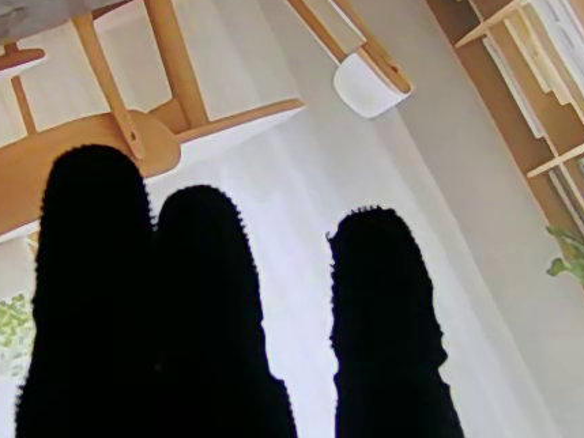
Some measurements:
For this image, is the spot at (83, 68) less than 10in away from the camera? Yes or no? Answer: no
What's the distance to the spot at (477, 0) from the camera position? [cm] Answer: about 57.8cm
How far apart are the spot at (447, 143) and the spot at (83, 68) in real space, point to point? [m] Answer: about 0.261m
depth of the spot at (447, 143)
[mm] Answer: about 540mm
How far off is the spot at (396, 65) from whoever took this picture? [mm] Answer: about 549mm
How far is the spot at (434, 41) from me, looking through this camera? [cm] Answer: about 56.1cm
